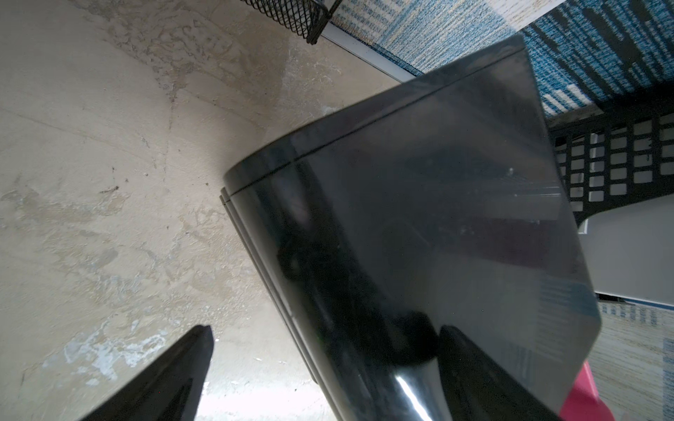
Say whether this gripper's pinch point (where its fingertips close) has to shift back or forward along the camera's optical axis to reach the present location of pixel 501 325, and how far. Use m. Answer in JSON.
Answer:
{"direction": "forward", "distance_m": 0.019}

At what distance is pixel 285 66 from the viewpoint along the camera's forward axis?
261 mm

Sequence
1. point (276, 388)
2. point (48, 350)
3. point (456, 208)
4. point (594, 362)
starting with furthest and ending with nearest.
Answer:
point (594, 362) → point (276, 388) → point (48, 350) → point (456, 208)

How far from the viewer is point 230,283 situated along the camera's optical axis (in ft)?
0.76

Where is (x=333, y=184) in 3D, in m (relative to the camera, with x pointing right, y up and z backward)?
(0.002, 0.007, -0.081)

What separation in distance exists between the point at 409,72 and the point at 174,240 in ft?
1.17

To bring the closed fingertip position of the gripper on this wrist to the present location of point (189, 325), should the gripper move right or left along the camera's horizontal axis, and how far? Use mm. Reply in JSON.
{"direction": "left", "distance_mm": 128}

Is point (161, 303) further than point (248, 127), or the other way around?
point (248, 127)

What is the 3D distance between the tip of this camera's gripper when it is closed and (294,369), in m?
0.20

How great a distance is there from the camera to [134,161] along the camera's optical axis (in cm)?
20.4

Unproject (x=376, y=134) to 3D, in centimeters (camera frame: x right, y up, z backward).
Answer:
(1.9, 2.6, -9.2)

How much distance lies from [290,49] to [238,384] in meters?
0.33

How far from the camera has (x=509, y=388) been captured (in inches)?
2.52

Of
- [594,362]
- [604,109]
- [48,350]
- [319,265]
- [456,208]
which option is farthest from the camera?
[594,362]

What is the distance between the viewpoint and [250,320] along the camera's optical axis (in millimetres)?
238

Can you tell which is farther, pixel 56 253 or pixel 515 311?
pixel 56 253

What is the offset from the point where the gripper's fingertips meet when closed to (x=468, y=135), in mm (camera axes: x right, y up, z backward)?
(70, 83, -22)

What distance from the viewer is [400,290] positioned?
9.0cm

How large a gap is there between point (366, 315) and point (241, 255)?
18.3 centimetres

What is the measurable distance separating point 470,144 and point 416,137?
0.121 ft

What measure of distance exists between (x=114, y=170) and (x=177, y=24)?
0.453 ft

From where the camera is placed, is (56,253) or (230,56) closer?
(56,253)

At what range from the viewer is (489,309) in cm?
11.2

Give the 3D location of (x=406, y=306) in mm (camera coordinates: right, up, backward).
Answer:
(30, -37, -90)

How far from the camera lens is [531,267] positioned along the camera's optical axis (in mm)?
132

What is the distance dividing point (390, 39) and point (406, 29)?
22 mm

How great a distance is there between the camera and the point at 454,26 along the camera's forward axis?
0.30m
